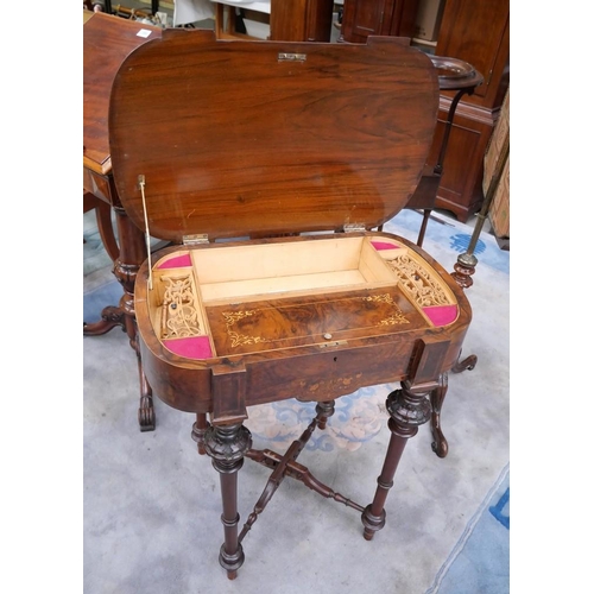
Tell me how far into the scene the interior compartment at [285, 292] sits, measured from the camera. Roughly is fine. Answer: approx. 1.5 m
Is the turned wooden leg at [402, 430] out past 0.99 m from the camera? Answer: yes
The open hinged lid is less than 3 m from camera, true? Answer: yes
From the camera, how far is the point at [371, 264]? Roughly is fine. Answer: approx. 1.7 m
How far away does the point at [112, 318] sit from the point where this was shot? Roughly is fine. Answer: approx. 2.3 m
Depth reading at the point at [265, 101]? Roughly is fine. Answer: approx. 1.5 m
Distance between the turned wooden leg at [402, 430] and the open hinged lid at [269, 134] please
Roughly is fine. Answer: approx. 0.6 m
